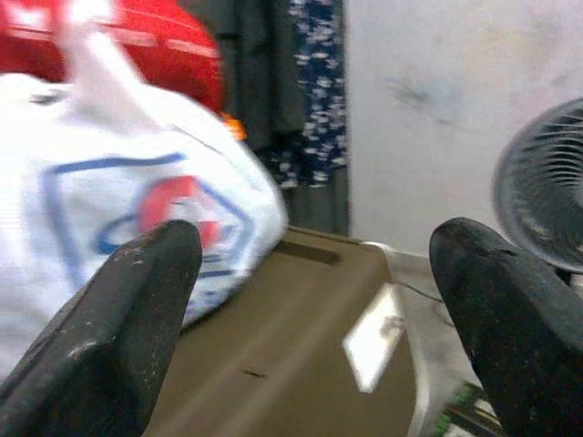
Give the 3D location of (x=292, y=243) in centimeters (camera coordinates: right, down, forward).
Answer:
(0.0, 2.8, 41.2)

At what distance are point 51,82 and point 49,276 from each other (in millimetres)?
185

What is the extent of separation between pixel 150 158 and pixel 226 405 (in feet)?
0.550

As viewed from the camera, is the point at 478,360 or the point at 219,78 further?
the point at 219,78

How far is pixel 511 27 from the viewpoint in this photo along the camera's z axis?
3.502 feet

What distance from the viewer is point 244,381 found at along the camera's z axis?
0.253 meters

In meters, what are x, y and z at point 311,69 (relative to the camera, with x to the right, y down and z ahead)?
(0.046, -0.387, 0.962)

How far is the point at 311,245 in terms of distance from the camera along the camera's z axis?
402 millimetres

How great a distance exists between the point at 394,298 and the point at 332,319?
4.53 inches

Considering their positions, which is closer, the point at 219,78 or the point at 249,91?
the point at 219,78

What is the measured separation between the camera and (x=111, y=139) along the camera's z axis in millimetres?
244

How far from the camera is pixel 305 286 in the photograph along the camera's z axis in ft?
1.191

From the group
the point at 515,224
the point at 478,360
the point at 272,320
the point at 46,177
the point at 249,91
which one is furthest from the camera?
the point at 249,91

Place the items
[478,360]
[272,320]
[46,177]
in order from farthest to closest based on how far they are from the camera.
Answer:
1. [272,320]
2. [46,177]
3. [478,360]

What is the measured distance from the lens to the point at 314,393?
0.264 meters

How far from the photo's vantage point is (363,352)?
31.9 centimetres

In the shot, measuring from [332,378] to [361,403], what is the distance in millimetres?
50

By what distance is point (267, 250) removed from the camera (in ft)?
1.399

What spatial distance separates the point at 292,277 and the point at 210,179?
0.420 feet

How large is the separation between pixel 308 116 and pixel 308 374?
77.8cm

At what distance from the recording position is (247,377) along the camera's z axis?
25.5 cm

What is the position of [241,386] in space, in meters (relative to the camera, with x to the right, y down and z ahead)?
(-0.034, 0.112, 0.247)

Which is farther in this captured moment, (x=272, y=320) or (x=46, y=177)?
(x=272, y=320)
